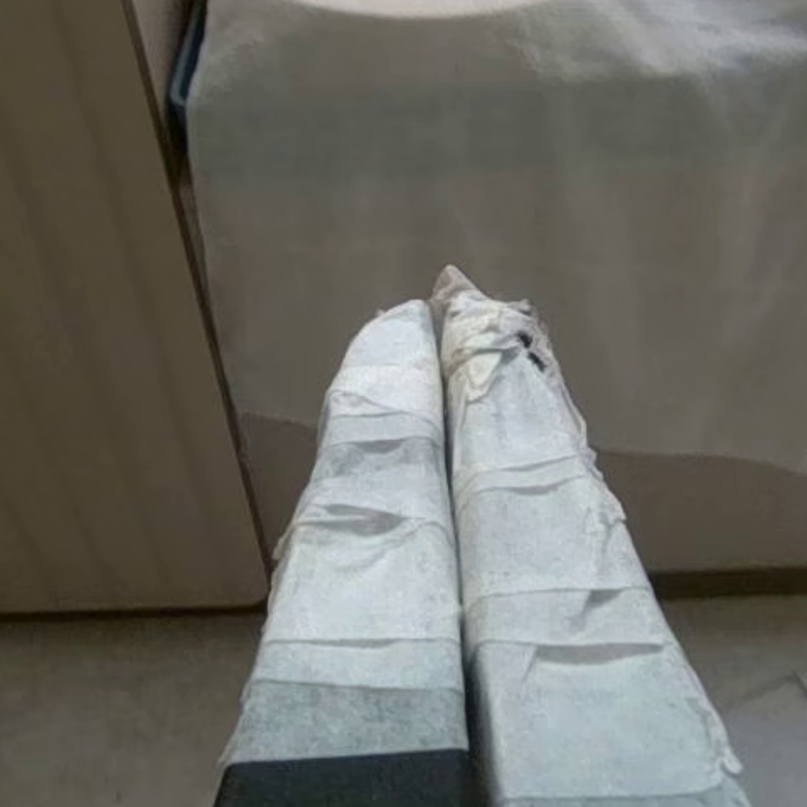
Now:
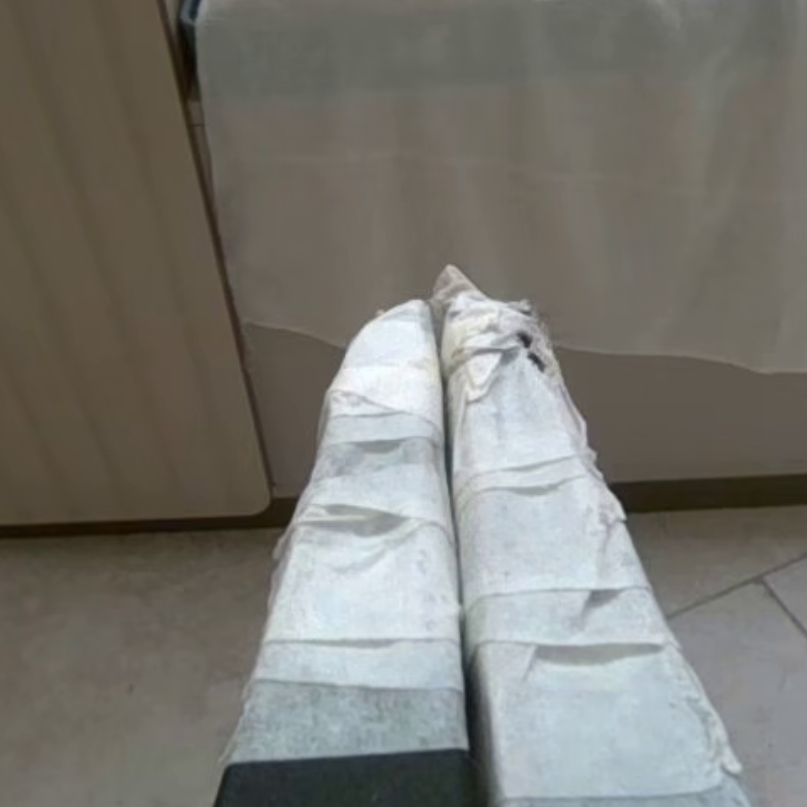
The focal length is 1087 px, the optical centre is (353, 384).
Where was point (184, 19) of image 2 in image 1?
[173, 99]
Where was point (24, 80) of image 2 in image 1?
out of view
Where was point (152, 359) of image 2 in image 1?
[140, 451]
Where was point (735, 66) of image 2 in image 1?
[785, 152]
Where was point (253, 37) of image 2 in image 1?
[250, 119]
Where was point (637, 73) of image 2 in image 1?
[677, 159]
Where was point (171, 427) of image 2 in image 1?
[161, 518]
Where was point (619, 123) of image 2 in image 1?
[655, 212]
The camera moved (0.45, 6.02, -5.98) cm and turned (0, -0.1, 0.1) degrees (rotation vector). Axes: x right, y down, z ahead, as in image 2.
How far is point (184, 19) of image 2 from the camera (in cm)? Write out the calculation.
Match in image 1: (173, 99)
Lens distortion: small
Without the rotation = (173, 99) rotated by (0, 0.1, -0.1) degrees = (174, 99)
Shift in y = 99 − 19 = 80 px
Pixels from centre = 99 − 384 = -285 px
Depth = (focal length × move down − pixels from centre × move ahead) ÷ shift = (1087 × 6.02 − (-285) × (-5.98)) ÷ 80 = (6543.74 − 1704.3) ÷ 80 = 4839.44 ÷ 80 = 60.5 cm
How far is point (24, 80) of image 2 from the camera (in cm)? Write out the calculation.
Match in image 1: out of view, so can't triangulate
Depth by eye ≈ 60.1 cm
